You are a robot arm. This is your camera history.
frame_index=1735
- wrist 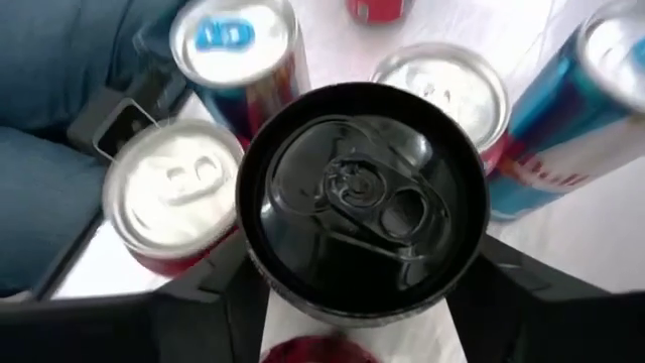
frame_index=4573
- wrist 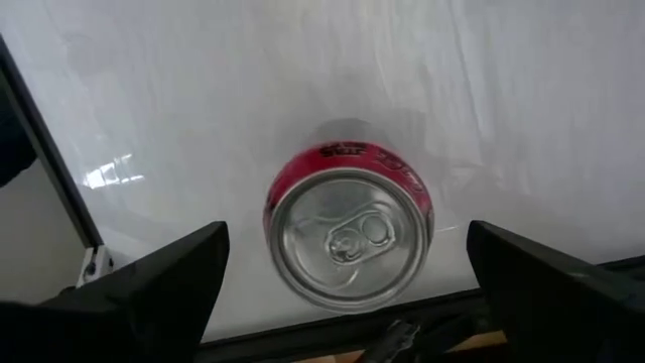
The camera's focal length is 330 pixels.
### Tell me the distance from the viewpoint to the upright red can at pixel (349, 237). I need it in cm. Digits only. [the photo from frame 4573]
12.0

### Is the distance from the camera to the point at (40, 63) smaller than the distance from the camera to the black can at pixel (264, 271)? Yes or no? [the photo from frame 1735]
no

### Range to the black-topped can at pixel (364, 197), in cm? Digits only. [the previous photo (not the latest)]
8.0

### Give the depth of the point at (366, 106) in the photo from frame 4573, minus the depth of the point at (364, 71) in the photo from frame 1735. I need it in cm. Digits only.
-6.4

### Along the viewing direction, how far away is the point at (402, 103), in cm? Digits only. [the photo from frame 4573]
22.2

